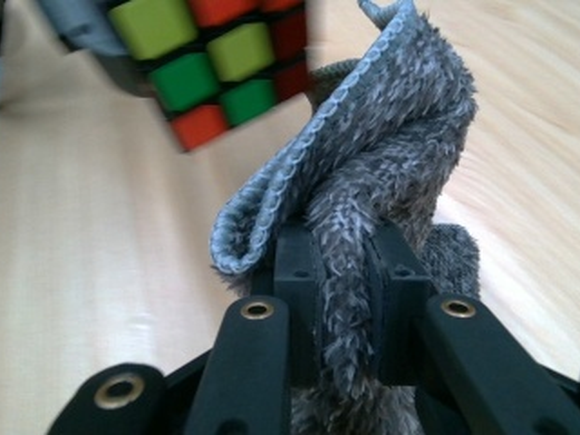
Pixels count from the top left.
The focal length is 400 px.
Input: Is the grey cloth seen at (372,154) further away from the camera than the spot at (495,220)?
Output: No.
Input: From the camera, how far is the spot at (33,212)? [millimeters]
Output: Approximately 224 millimeters.
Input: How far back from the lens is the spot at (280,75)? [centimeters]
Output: Maybe 12.6 centimeters.
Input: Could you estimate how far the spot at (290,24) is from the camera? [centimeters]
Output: Approximately 11.7 centimeters.
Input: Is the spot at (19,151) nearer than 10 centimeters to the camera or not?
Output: No.
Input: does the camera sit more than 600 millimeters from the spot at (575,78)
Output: No.
